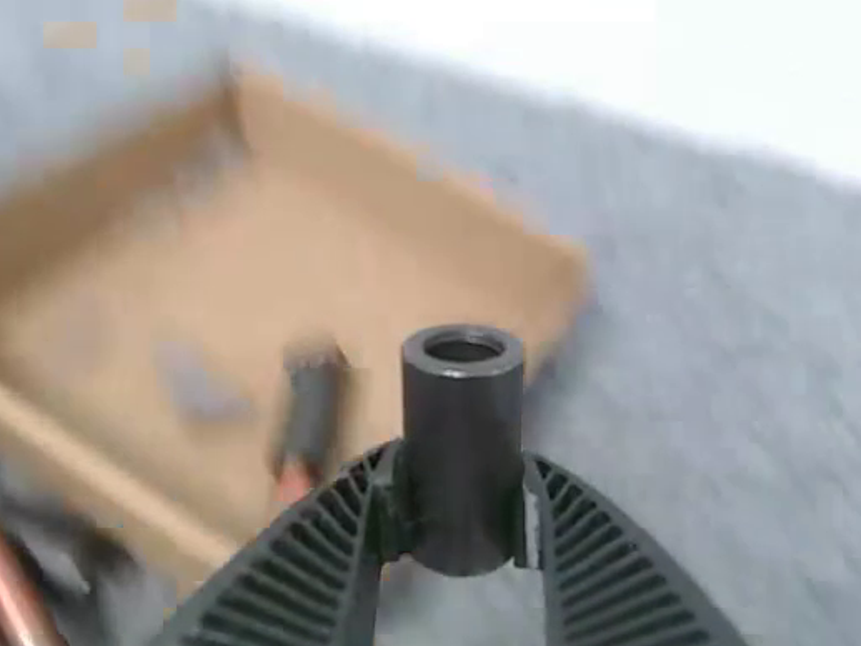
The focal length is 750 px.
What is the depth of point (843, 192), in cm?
45.4
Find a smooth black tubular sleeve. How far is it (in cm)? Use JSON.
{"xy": [462, 413], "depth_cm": 11.0}
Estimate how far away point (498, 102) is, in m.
0.454
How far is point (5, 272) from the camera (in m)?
0.259
